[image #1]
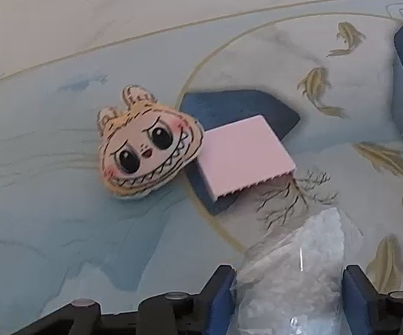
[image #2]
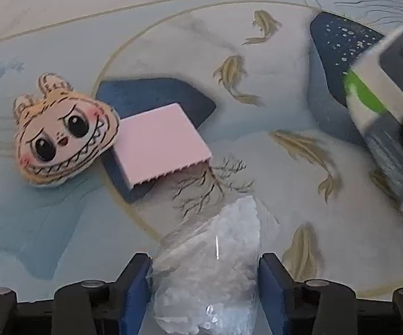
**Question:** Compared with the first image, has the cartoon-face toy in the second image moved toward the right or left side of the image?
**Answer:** left

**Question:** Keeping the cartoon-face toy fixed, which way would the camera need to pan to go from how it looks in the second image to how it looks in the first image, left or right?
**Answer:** left

